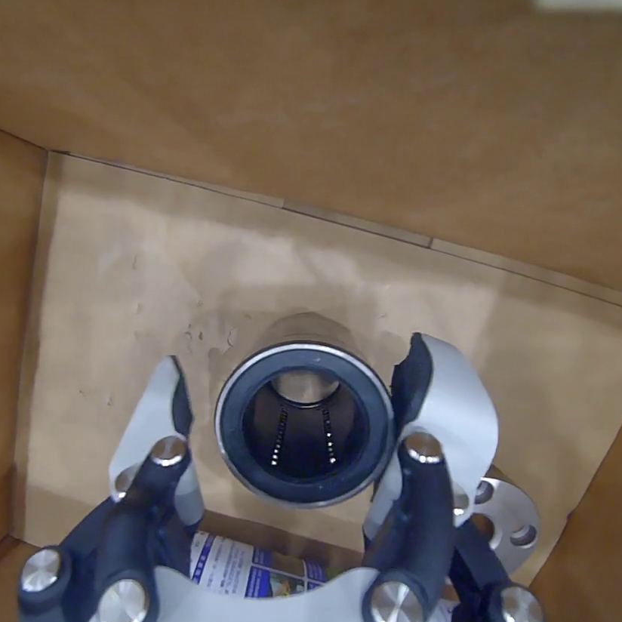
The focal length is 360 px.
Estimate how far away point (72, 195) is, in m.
0.157
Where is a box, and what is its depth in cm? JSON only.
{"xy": [333, 126], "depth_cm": 6.7}
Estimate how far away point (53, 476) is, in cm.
19.3
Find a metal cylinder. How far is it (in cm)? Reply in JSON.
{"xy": [305, 426], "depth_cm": 12.8}
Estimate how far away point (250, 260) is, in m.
0.158
